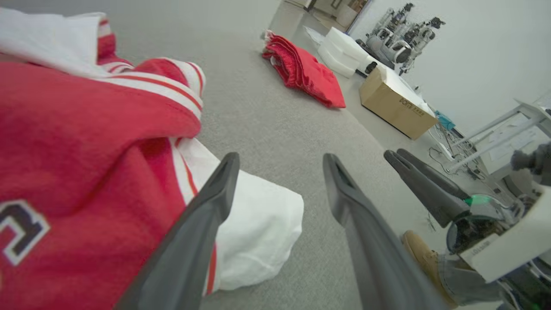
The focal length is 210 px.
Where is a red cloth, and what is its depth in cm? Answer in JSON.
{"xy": [307, 75], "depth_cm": 35.8}
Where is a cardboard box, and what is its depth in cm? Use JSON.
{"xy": [387, 96], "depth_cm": 159.1}
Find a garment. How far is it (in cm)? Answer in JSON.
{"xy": [108, 166], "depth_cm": 9.1}
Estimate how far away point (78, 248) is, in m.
0.085
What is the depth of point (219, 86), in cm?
26.9
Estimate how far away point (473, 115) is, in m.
2.832
